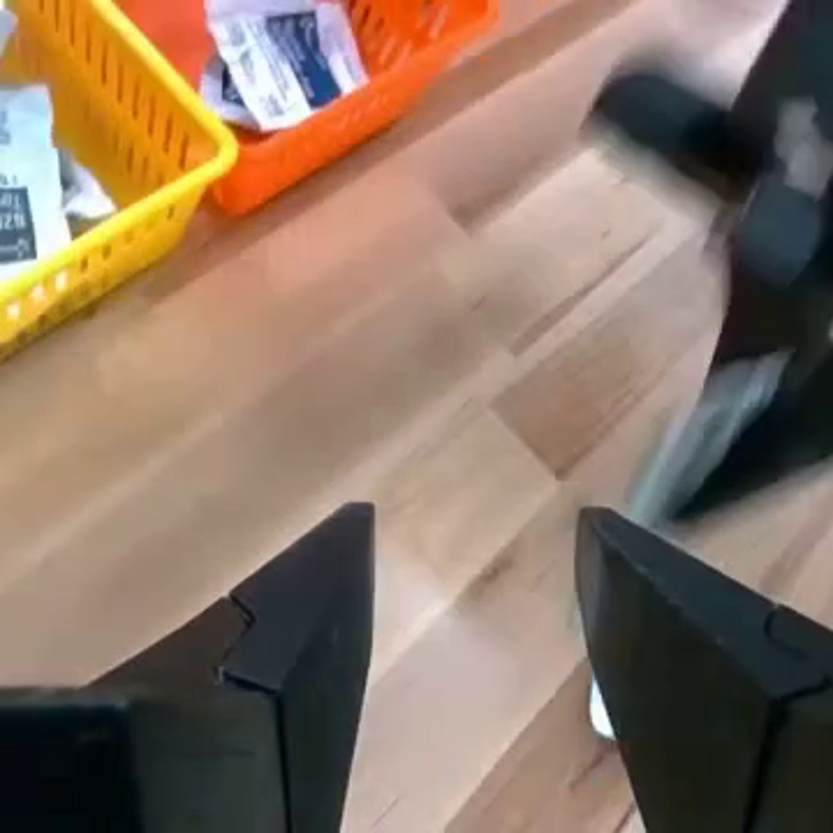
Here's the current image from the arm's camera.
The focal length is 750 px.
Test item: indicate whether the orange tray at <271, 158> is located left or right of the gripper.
Left.

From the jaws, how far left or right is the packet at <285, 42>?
Left by 0.056 m.

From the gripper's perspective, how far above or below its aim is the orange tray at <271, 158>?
Up by 0.053 m.

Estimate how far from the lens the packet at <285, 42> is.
About 0.266 m.

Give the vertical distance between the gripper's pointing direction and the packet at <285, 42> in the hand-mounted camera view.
Up by 0.092 m.

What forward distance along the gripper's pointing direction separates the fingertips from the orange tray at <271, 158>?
About 0.140 m.

